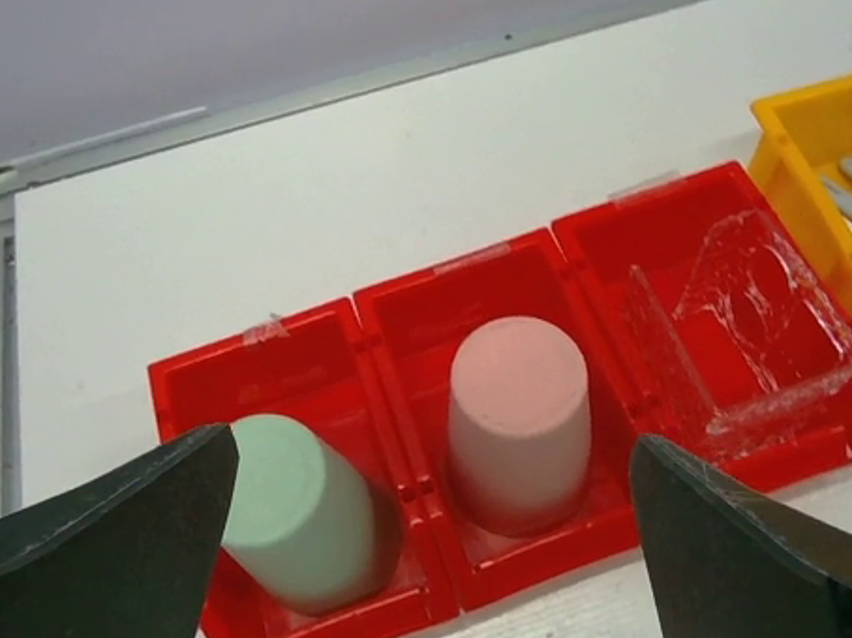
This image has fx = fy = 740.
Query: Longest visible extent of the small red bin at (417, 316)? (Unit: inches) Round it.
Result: 7 inches
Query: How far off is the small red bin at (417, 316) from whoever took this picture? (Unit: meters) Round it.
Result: 0.44 meters
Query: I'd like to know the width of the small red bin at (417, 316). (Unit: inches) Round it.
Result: 5 inches
